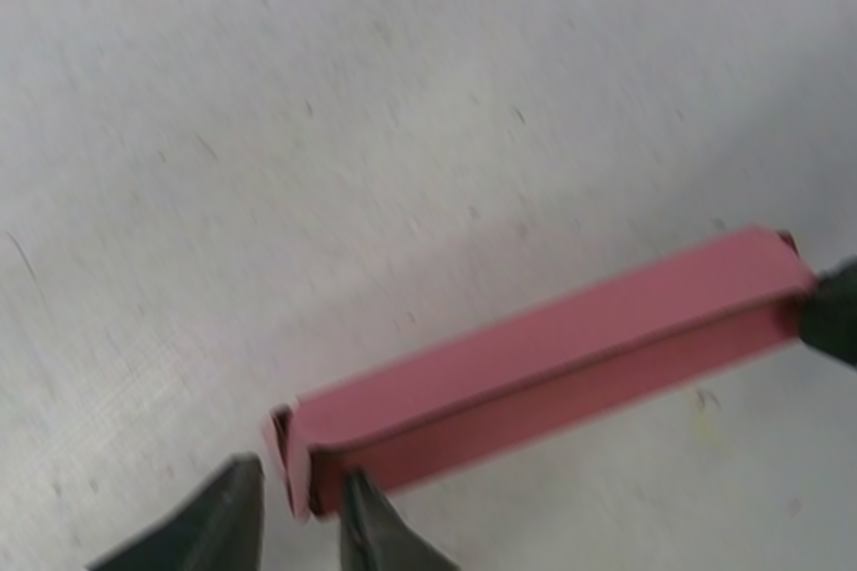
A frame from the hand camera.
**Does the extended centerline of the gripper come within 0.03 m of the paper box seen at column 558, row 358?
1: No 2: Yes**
1

